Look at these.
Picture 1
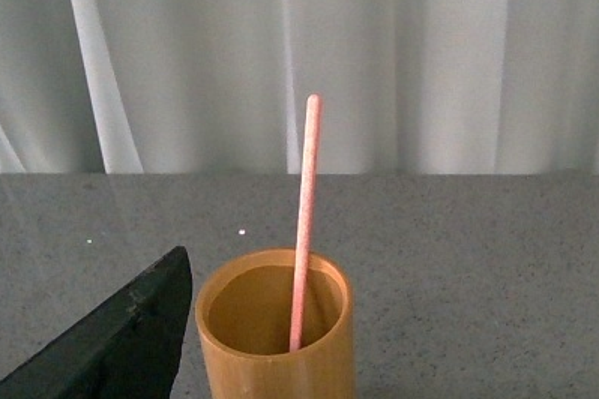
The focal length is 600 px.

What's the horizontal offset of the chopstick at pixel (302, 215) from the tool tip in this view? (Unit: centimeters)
left: 4.7
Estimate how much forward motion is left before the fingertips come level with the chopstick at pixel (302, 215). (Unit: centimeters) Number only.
18.0
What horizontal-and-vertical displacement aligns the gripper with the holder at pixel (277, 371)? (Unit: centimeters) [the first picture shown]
left: 5.4, then down: 16.7
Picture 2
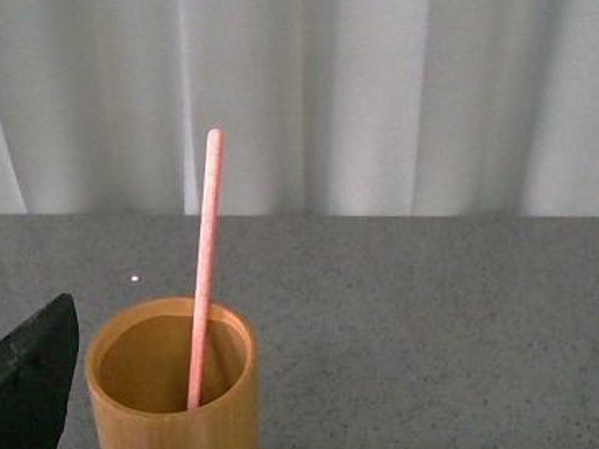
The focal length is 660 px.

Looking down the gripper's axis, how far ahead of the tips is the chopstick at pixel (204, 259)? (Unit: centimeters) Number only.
18.0
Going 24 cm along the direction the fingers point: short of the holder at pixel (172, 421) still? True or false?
false
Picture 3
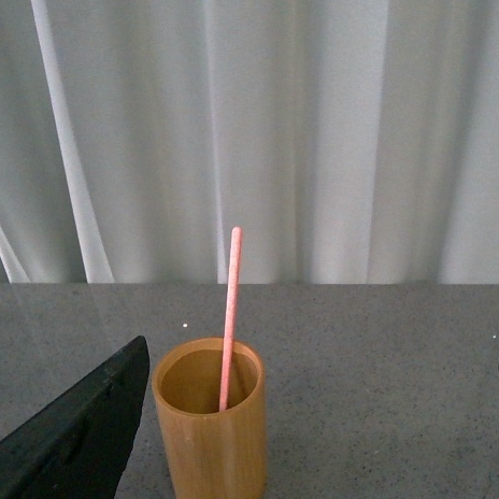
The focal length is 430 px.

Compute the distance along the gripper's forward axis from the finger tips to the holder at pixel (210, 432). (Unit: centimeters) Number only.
10.8
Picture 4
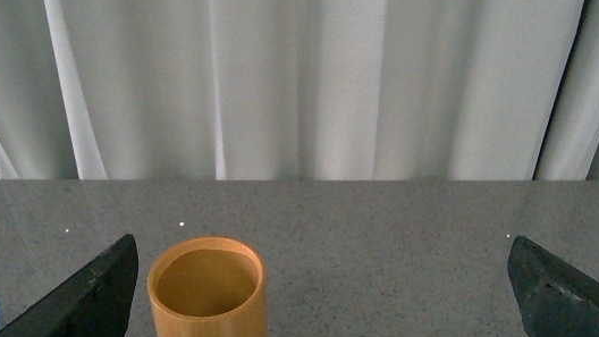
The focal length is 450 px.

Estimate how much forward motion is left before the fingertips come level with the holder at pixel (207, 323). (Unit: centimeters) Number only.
10.8
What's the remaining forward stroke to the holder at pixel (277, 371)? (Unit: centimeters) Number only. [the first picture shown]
10.9
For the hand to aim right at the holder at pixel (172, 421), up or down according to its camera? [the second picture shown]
down
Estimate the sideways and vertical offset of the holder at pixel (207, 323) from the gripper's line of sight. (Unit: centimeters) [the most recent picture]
left: 5.1, then down: 16.2
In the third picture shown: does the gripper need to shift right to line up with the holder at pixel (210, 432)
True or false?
false
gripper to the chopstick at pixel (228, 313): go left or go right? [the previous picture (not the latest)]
left
